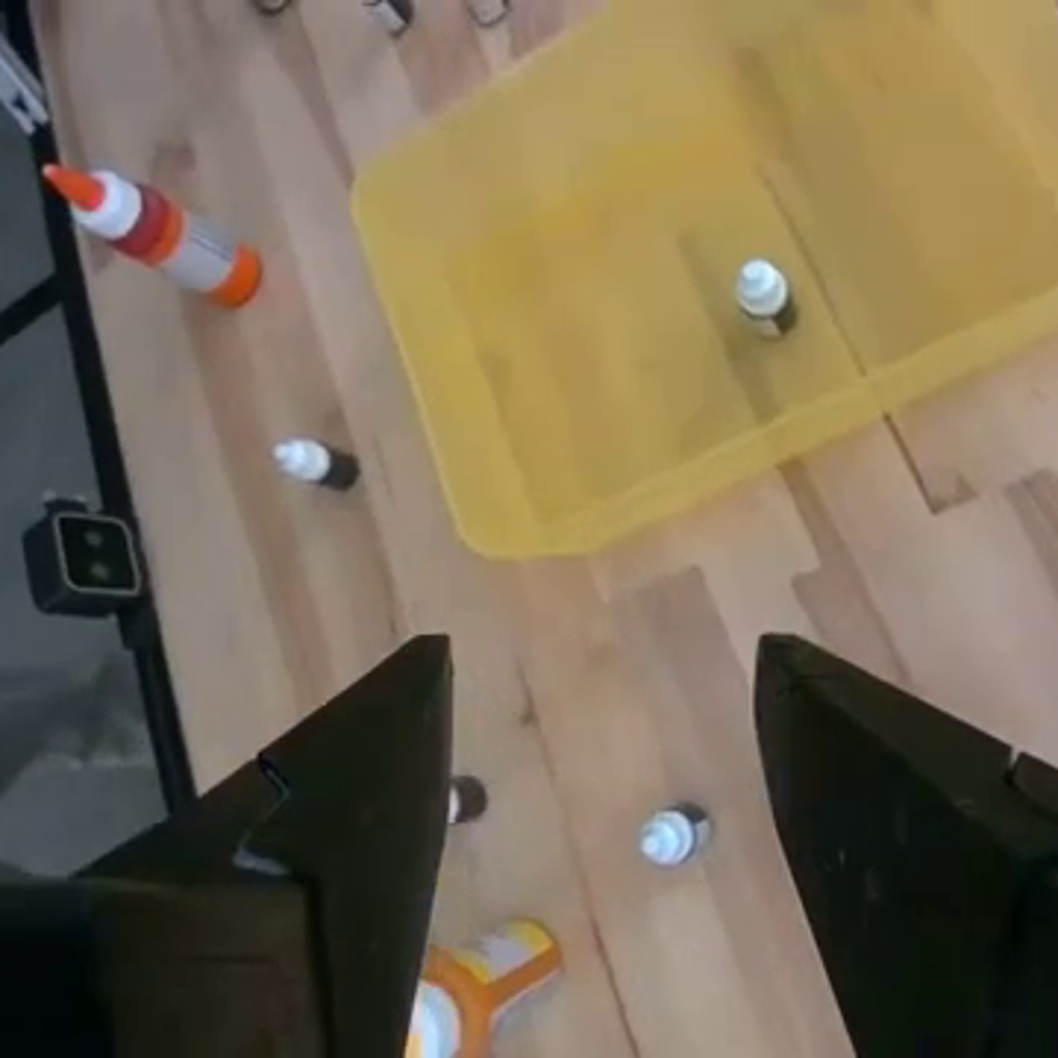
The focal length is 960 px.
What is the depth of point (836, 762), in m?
0.085
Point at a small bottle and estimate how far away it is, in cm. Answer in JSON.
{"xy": [121, 210], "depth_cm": 42.9}
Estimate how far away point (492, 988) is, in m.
0.329
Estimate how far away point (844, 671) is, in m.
0.093
